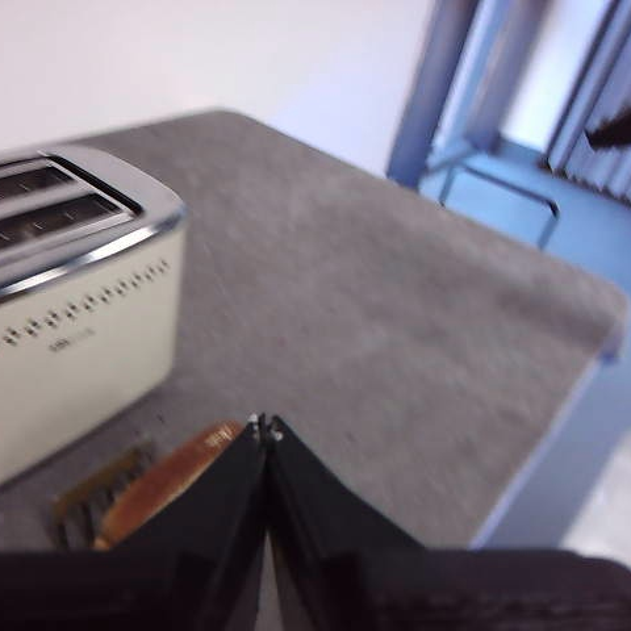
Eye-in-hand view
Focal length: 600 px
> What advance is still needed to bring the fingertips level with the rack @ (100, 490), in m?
Approximately 0.245 m.
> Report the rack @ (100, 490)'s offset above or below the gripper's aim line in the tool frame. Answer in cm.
Down 19.8 cm.
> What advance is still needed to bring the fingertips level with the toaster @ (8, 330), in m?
Approximately 0.203 m.
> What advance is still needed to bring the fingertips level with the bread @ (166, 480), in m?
Approximately 0.128 m.
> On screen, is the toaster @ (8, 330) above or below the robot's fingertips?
Above.
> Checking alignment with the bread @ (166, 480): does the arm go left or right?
Left.
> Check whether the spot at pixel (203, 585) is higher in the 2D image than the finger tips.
No.
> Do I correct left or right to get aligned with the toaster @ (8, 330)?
Left.
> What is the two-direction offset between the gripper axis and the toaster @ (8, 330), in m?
Left 0.147 m, down 0.056 m.
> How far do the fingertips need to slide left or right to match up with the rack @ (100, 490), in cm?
Left 11.9 cm.
